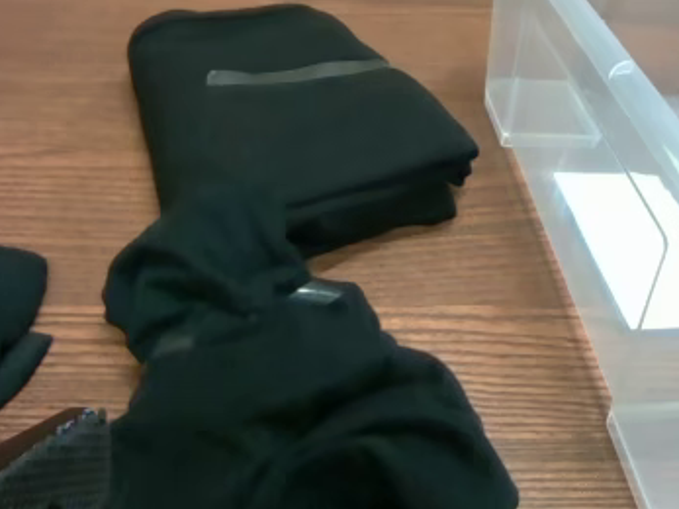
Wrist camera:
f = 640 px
Kindly provide the distance between the spot at pixel column 227, row 355 and the spot at pixel column 28, row 357. Give it in centimeters. -> 10.1 centimetres
Depth check: which is nearer the camera, the spot at pixel column 227, row 355 or the spot at pixel column 28, row 357? -> the spot at pixel column 227, row 355
Looking at this photo, what's the depth of the spot at pixel column 45, row 186? Give it in centimeters. -> 36.9 centimetres
From the camera, how far is the spot at pixel column 468, row 437? Give it in centimeters. -> 20.0 centimetres
Say which is nearer to the lens: the spot at pixel column 441, row 282 or the spot at pixel column 36, row 16. -> the spot at pixel column 441, row 282
How far apart are the spot at pixel column 36, row 16 and the spot at pixel column 415, row 265 in real space, point to point? Give it in centimeters. -> 38.6 centimetres
How far into the scene is the spot at pixel column 415, row 265, counting from the camera? Give it in centimeters. -> 33.2 centimetres
